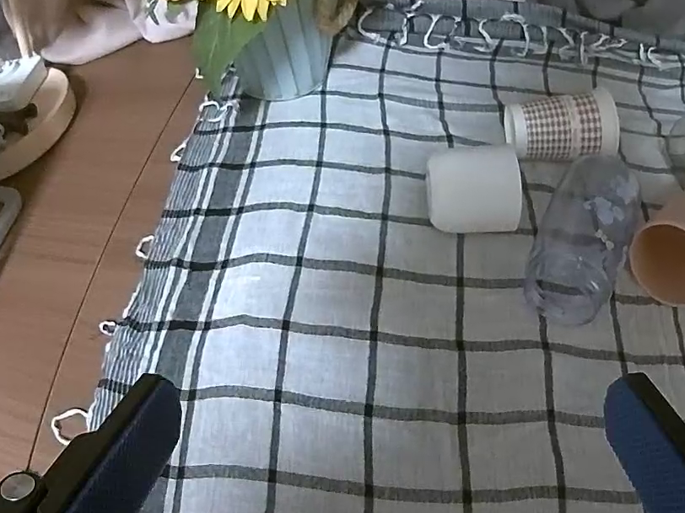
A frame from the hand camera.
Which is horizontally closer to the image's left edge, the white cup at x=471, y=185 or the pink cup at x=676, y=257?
the white cup
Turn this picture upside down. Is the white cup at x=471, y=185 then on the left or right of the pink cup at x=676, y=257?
right
